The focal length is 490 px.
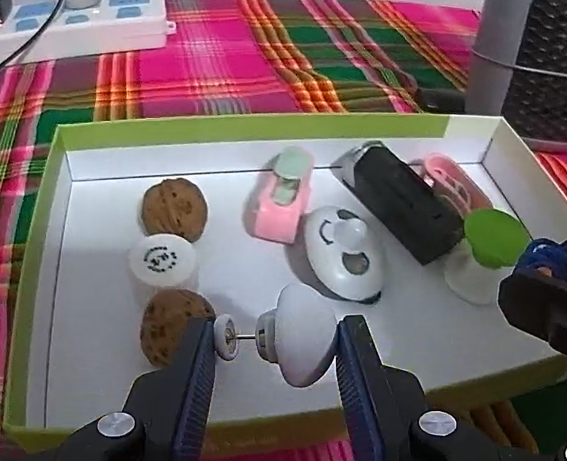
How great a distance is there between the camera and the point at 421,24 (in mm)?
453

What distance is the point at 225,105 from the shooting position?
0.296 metres

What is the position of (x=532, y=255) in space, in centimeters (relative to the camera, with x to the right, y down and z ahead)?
(7.8, 0.9, 14.0)

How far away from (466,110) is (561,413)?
7.79 inches

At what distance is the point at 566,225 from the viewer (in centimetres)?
21.3

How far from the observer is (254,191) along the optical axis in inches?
9.43

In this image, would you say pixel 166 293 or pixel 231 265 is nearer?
pixel 166 293

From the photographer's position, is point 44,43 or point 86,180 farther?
point 44,43

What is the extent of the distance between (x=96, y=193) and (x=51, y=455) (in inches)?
6.68

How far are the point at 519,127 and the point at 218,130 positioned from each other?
0.187 m

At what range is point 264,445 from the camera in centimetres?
14.5

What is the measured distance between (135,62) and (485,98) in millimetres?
242

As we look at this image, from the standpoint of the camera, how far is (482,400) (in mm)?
164

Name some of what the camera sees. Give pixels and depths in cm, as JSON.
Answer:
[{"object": "pin", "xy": [302, 338], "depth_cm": 10.9}, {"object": "pink toy car", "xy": [280, 198], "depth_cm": 21.2}, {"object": "white capped jar", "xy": [161, 263], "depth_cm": 18.0}, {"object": "black box", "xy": [405, 203], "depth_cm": 21.9}, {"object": "panda-faced dome", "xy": [346, 255], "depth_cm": 19.2}, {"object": "white power strip", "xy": [97, 32], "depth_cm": 32.3}]

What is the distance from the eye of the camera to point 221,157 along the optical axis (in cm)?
23.8

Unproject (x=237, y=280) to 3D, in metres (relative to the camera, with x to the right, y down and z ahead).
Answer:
(-0.019, 0.021, 0.202)

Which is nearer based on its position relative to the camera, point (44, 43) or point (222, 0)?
point (44, 43)

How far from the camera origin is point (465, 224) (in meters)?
0.199
